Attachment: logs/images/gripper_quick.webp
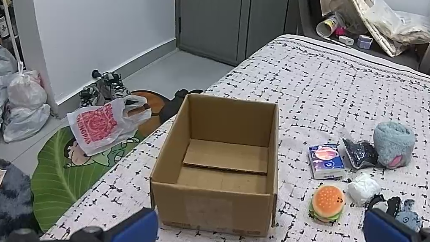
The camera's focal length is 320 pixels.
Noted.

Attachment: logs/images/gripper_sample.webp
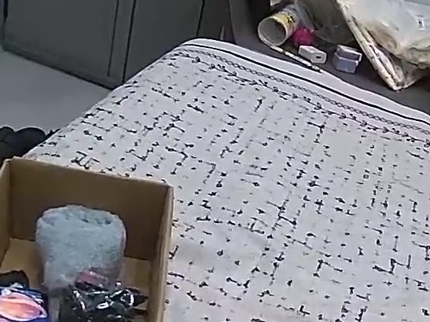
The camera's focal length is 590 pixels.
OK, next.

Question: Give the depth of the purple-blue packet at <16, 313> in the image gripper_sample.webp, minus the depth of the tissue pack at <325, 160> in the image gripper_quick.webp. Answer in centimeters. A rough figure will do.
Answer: -9 cm

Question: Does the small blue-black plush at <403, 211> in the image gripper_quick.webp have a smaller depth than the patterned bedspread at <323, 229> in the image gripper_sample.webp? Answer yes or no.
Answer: yes

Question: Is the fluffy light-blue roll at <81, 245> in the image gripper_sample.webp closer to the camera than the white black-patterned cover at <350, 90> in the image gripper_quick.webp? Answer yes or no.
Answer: yes

